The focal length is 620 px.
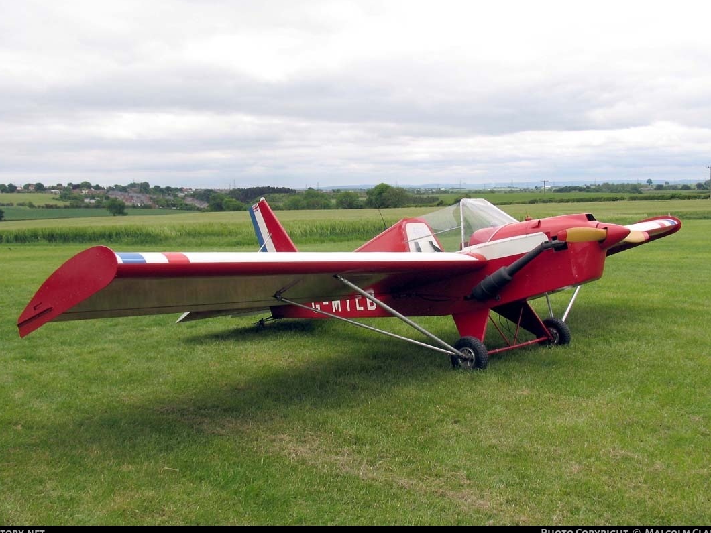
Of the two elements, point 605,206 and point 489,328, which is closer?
point 489,328

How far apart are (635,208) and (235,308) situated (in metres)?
44.1

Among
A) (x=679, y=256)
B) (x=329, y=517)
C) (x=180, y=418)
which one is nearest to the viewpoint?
(x=329, y=517)

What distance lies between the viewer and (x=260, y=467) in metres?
4.34

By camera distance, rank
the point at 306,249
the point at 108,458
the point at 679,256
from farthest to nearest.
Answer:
the point at 306,249, the point at 679,256, the point at 108,458

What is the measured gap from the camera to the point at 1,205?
5597 cm

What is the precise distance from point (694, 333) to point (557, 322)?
6.39ft

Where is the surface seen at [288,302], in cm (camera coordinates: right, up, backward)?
(-69, -37, -634)

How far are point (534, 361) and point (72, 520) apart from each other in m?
4.97

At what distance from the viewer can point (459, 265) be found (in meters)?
6.70

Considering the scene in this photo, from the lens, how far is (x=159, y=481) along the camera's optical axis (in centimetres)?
415

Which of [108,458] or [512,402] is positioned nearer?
[108,458]

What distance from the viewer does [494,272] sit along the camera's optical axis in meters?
6.67

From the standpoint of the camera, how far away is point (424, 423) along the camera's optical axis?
16.8 feet

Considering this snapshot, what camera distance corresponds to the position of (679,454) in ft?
14.3

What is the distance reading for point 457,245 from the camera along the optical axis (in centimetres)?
749

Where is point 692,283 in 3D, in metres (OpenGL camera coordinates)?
(6.79, -0.34, -12.50)

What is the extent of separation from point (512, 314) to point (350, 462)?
3838mm

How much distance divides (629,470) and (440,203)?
26.8 meters

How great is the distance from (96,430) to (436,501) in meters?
3.01

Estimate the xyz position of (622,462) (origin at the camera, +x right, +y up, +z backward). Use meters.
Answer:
(1.84, -1.35, -4.25)

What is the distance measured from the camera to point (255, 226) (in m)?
9.81

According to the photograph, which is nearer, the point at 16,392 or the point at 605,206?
the point at 16,392
